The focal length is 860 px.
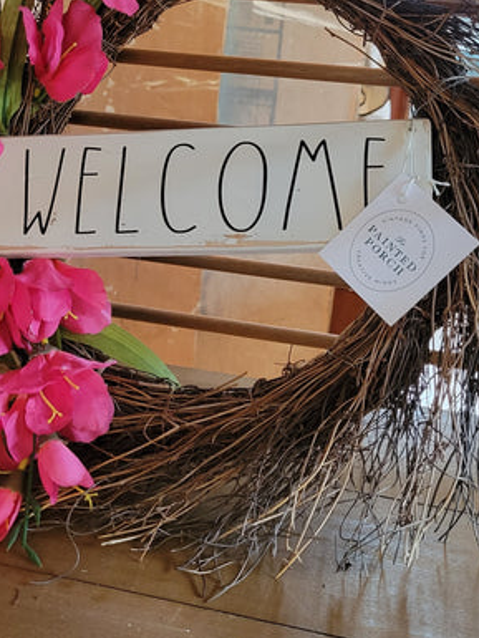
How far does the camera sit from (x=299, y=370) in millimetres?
733

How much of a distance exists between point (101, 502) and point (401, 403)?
0.94ft

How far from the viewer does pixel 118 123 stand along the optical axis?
1.00 m

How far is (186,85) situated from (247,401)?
118cm

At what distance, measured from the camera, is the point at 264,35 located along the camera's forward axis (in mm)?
1829

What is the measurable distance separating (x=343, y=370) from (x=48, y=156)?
0.98 feet

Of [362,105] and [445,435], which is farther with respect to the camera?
[362,105]

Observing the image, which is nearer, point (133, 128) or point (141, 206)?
point (141, 206)

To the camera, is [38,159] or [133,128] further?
[133,128]

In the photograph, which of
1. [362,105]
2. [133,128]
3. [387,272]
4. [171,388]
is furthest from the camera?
[362,105]

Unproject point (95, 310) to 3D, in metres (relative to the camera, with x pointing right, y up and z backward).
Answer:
(-0.11, 0.01, -0.68)

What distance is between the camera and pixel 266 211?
0.67 metres

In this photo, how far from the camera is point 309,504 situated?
0.81 meters

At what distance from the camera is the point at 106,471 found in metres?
0.78

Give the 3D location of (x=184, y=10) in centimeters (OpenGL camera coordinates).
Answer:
(-11, 63, -173)

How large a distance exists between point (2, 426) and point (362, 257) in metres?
0.31

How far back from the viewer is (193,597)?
2.37ft

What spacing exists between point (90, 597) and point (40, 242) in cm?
29

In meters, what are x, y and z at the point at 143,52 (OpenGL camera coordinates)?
(-0.11, 0.30, -0.97)

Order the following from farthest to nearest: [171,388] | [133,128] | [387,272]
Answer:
[133,128] > [171,388] > [387,272]

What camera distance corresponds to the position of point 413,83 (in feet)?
2.25

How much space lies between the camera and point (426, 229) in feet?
2.12

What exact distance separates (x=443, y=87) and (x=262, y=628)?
45cm
